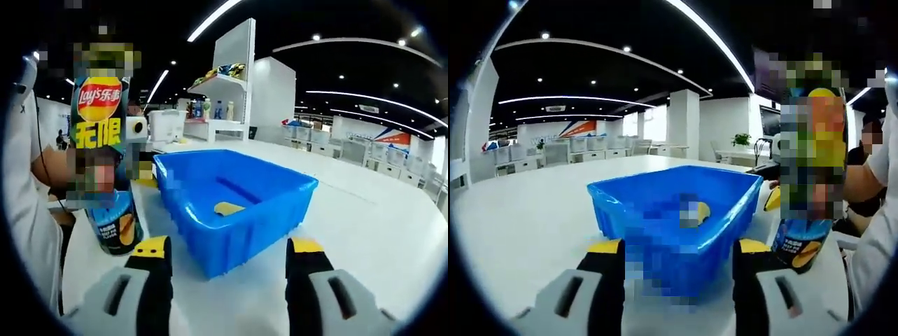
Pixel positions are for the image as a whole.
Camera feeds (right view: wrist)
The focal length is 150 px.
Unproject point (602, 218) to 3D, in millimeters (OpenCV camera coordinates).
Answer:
(-88, 56, 148)

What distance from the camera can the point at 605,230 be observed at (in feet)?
0.512

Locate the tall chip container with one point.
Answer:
(807,175)

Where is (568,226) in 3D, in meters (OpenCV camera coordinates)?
(-0.179, 0.090, 0.176)

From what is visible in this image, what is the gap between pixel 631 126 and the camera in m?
5.914

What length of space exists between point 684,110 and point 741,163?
2.697 meters

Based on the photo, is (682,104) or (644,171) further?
(682,104)

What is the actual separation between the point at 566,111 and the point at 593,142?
4.809 m

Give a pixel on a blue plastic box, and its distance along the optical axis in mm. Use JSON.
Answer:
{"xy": [674, 210], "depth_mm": 271}

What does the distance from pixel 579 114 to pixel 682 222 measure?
685.2 cm

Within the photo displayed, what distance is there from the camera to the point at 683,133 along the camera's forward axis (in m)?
4.280

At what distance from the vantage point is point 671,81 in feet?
12.806

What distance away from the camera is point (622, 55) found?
2.305 meters

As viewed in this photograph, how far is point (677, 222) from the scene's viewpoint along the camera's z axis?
0.745ft

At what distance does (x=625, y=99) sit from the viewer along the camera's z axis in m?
4.926

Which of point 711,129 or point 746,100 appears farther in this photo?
point 711,129

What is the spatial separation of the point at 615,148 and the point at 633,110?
4108mm

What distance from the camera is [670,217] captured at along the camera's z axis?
0.242 metres

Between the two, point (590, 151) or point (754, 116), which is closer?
point (590, 151)

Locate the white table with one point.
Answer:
(520,224)
